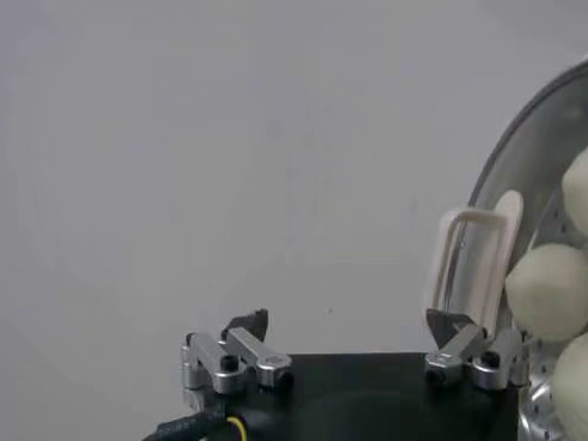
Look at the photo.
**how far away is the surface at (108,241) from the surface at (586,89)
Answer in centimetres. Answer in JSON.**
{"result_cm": 56.7}

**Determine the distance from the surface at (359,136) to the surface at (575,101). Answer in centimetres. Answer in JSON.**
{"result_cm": 29.6}

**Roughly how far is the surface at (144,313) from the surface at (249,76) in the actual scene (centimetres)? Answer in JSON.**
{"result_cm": 36.1}

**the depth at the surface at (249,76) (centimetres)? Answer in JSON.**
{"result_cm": 56.2}

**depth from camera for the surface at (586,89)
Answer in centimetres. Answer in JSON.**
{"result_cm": 27.0}

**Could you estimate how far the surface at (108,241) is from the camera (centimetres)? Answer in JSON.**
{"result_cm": 56.4}

